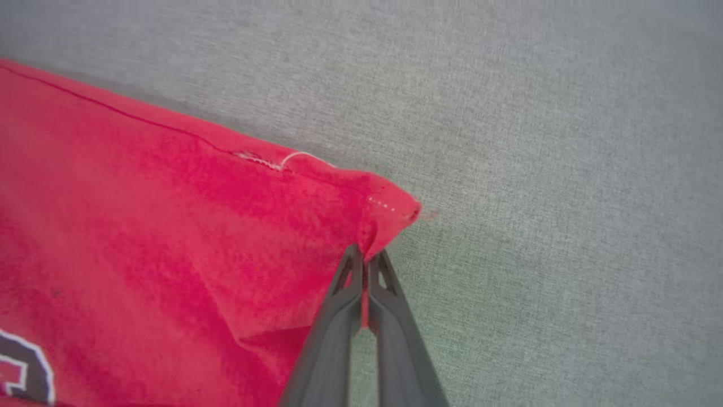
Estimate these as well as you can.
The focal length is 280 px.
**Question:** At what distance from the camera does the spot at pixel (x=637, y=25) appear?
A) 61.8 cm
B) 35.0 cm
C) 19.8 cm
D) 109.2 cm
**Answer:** C

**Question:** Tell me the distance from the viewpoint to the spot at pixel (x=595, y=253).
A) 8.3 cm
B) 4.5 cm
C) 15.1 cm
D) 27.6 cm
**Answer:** C

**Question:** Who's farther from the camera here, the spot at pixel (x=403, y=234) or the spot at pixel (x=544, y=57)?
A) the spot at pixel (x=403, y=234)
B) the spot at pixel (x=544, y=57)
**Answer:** B

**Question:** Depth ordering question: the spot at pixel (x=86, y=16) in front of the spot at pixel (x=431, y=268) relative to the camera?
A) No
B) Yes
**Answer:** A

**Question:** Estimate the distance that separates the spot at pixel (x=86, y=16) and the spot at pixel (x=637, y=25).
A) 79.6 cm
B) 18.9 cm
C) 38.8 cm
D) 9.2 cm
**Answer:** C

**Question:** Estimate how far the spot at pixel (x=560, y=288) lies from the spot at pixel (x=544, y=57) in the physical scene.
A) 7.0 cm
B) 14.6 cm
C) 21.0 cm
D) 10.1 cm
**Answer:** B

